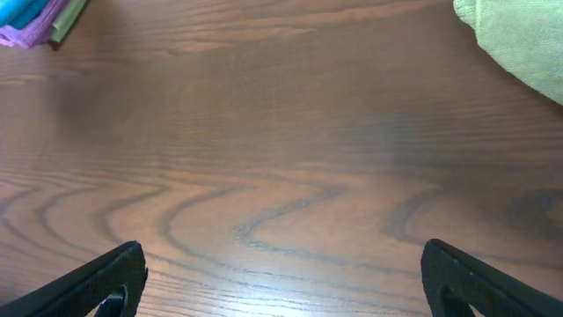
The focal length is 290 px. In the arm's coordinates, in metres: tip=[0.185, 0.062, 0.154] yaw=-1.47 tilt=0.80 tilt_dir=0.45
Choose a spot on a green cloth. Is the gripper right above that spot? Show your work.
Green cloth: pixel (516, 26)
Where the gripper would land: (343, 255)
Error right in the picture ≈ 0.151 m
Error up in the picture ≈ 0.176 m
Picture right, in the arm's axes = (cos(yaw), sin(yaw)) = (cos(-1.47), sin(-1.47)) = (0.101, -0.995)
Picture up, in the arm's axes = (-sin(yaw), cos(yaw)) = (0.995, 0.101)
Move = error right · picture right + error up · picture up = 0.151 · (0.101, -0.995) + 0.176 · (0.995, 0.101) = (0.190, -0.132) m
New position = tip + move = (0.185, 0.062) + (0.190, -0.132) = (0.375, -0.070) m
Length of the move = √(0.190² + (-0.132)²) = 0.231 m
Lined up (within 0.02 m)? 0.231 ≥ 0.02, so no
